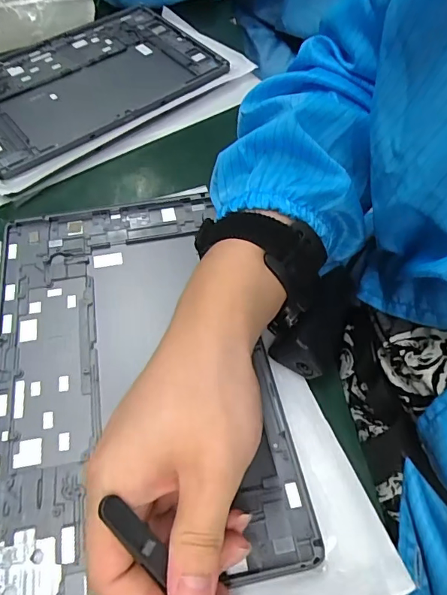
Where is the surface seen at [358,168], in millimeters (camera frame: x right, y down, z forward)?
(83, -80, 285)

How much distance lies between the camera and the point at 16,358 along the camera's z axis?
0.957ft

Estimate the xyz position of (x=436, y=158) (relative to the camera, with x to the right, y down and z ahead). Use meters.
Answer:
(0.091, -0.060, 0.199)

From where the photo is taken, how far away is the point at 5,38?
0.492 m

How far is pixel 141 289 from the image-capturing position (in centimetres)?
32.6

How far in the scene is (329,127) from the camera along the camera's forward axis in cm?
26.5

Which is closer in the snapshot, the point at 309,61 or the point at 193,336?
the point at 193,336

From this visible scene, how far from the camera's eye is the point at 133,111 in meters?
0.423

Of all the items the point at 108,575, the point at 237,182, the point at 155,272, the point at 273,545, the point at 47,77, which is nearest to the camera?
the point at 108,575

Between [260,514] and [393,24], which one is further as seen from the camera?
[260,514]

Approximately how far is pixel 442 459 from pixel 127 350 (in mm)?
187

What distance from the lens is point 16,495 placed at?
0.822 ft

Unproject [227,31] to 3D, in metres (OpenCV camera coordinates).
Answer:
(0.005, -0.402, 0.667)

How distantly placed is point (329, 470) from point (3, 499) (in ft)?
0.567

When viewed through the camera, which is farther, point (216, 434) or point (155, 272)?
point (155, 272)

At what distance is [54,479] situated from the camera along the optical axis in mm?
256

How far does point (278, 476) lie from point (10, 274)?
22.2 centimetres

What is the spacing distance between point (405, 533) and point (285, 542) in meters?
0.139

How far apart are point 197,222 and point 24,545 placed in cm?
23.0

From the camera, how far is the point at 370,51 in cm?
27.4

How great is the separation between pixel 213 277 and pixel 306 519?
13.1cm

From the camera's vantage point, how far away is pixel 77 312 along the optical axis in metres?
0.313

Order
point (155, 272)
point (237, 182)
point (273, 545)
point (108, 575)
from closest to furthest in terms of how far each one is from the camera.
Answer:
point (108, 575) → point (273, 545) → point (237, 182) → point (155, 272)
